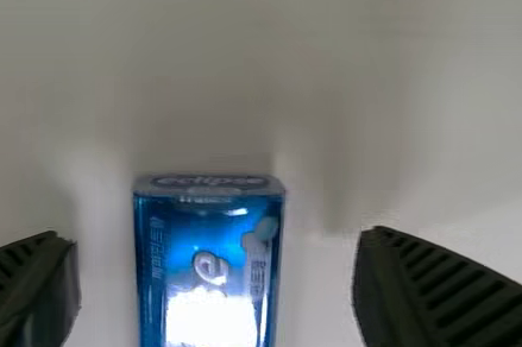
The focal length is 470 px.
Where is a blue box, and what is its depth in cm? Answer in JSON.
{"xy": [158, 281], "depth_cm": 11.5}
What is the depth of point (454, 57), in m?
0.132
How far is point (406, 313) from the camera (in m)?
0.089
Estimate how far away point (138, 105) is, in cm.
12.3
